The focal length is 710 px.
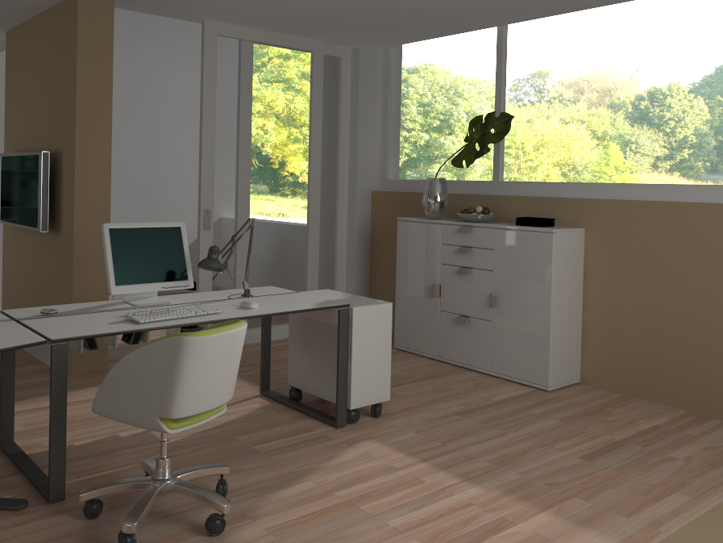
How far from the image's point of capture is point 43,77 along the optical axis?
5308mm

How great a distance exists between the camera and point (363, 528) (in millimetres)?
2948

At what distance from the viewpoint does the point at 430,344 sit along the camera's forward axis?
5.68 m

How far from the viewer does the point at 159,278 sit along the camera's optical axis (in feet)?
12.7

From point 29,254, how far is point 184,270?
2.41 metres

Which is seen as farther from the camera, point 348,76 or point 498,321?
point 348,76

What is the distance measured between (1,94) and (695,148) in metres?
5.98

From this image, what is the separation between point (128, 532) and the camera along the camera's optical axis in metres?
2.68

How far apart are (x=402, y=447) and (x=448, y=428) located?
406 mm

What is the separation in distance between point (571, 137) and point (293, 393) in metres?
2.68

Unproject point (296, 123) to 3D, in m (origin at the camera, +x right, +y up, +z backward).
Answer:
(-0.57, 1.29, -6.13)

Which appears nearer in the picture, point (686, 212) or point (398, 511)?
point (398, 511)

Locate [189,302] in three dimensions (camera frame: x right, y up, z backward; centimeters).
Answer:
(-94, -17, -392)

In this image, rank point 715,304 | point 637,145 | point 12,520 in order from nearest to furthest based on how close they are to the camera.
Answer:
point 12,520
point 715,304
point 637,145

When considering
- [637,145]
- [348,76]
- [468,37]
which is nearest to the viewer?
[637,145]

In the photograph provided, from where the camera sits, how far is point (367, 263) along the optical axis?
6726 millimetres

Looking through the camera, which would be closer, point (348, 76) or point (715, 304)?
point (715, 304)

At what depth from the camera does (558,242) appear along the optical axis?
4772mm

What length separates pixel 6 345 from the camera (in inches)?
113

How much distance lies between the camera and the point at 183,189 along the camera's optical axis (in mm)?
8490

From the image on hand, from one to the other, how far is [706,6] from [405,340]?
328cm

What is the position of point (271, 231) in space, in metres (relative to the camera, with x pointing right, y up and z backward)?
(-0.78, 0.34, -6.09)

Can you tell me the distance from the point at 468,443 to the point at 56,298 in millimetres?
3182
